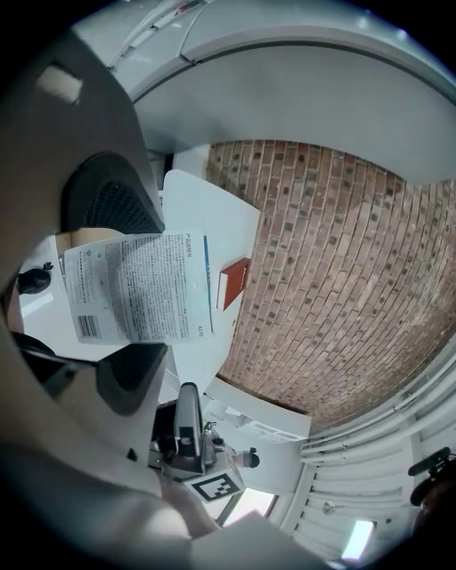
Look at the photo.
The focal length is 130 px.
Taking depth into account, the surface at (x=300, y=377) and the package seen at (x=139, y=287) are 137.3cm apart.
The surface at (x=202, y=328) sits 9.0cm from the camera.
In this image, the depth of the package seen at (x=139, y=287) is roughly 8.1cm.
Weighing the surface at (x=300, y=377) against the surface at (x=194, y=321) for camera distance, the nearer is the surface at (x=194, y=321).
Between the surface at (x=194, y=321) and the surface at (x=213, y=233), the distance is 33.2cm.
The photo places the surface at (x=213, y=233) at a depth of 37.0cm.
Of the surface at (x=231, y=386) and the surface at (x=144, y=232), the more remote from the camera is the surface at (x=231, y=386).
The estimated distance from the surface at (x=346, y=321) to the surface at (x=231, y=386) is 139.1cm.
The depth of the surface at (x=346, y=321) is 66.1cm.
